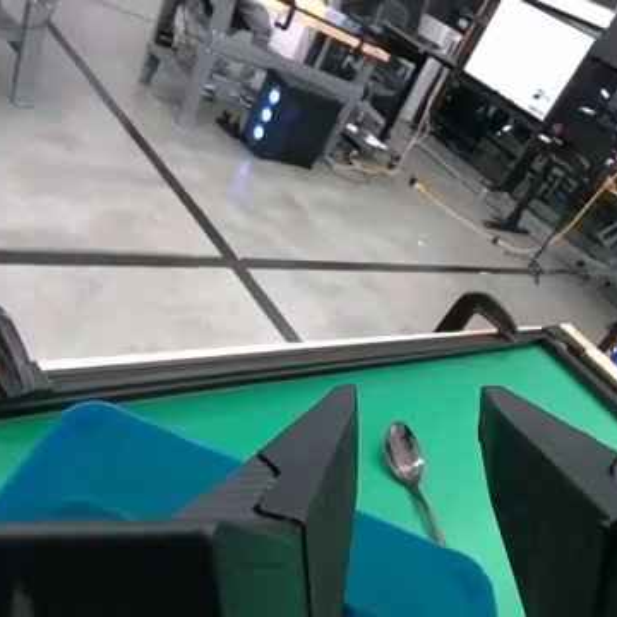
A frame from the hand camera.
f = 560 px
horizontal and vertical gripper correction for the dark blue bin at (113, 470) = 14.8 centimetres to the left, 12.6 centimetres down
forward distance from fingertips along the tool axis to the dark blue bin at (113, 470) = 15.4 centimetres
